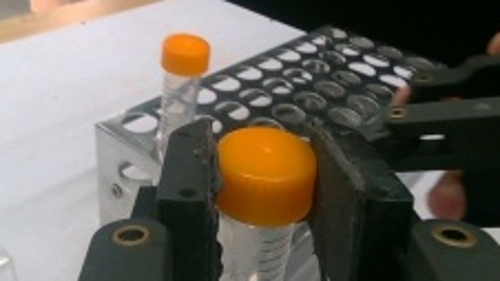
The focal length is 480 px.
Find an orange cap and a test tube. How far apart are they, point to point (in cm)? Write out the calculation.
Orange cap: pixel (184, 60), depth ≈ 20.4 cm
Test tube: pixel (259, 202), depth ≈ 9.2 cm
Difference in the image plane ≈ 5.3 cm
Depth difference = 20.4 - 9.2 = 11.2 cm
Straight-line distance = √(difference in the image plane² + depth difference²) = √(5.3² + 11.2²) = 12.4 cm
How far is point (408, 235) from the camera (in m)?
0.075
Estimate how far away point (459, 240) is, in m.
0.071
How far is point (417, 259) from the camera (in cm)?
6.8
